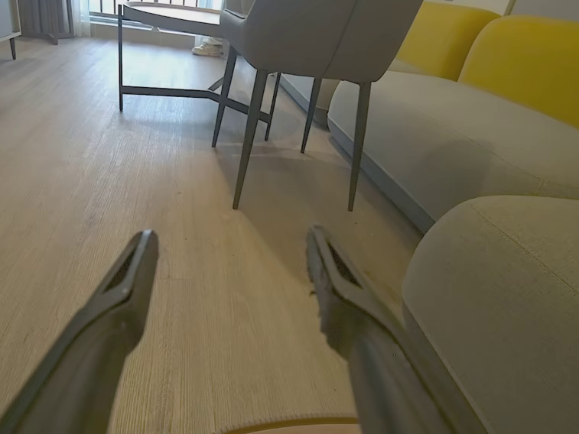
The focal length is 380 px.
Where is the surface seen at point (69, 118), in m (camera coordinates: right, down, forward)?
(-0.966, -0.437, 1.518)

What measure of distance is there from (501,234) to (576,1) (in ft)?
5.941

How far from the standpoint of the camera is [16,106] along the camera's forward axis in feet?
4.977

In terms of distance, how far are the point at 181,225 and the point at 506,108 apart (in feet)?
3.586

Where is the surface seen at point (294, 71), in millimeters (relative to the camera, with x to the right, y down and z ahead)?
(14, -391, 987)

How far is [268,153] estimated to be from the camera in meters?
1.535

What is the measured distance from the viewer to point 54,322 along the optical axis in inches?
26.56

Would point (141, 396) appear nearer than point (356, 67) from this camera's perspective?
Yes

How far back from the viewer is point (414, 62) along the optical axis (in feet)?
7.112

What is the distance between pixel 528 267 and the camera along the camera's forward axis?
541 mm

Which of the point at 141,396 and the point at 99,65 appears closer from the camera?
the point at 141,396

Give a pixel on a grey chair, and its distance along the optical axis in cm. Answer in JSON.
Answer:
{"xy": [321, 4], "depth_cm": 86.0}

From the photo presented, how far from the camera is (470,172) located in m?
0.976

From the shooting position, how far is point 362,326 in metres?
0.082

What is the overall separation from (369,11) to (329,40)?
4.36 inches

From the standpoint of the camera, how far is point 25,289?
0.723 meters

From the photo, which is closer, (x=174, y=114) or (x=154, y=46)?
(x=174, y=114)

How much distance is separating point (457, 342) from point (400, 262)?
0.440 meters
